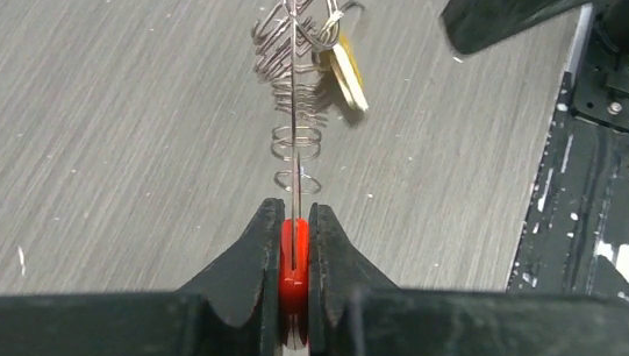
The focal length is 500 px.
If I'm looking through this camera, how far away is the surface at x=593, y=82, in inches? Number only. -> 18.1
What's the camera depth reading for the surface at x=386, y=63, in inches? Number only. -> 18.5
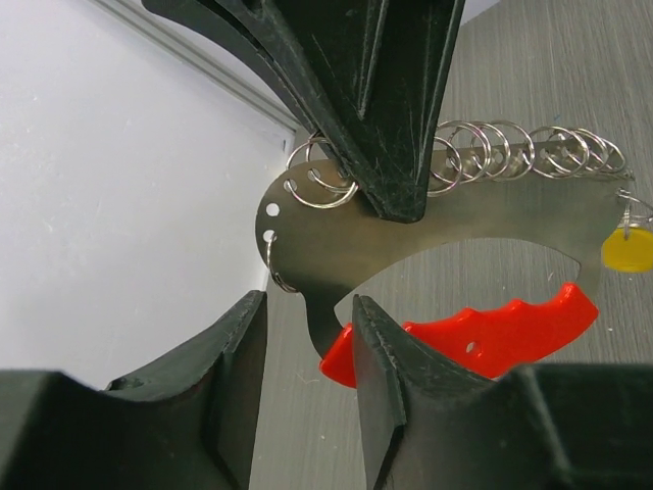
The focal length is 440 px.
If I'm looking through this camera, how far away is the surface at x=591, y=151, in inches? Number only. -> 6.5
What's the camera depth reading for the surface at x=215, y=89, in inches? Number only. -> 35.8
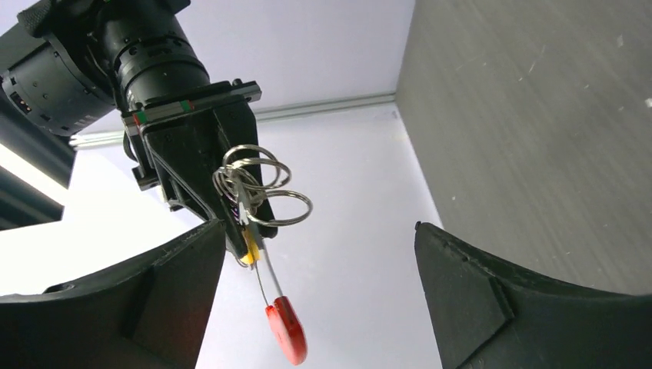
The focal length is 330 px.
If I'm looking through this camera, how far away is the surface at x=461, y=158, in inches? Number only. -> 25.0
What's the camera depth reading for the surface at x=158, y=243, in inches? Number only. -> 32.2
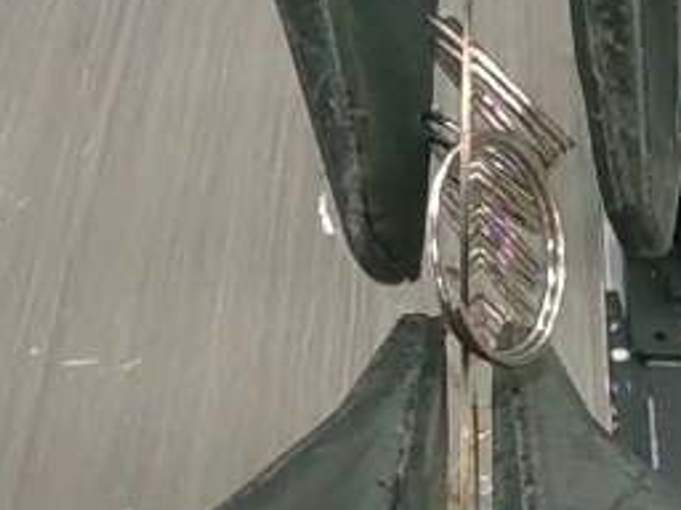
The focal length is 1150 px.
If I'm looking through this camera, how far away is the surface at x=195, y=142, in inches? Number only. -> 26.6
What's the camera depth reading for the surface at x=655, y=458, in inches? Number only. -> 21.4
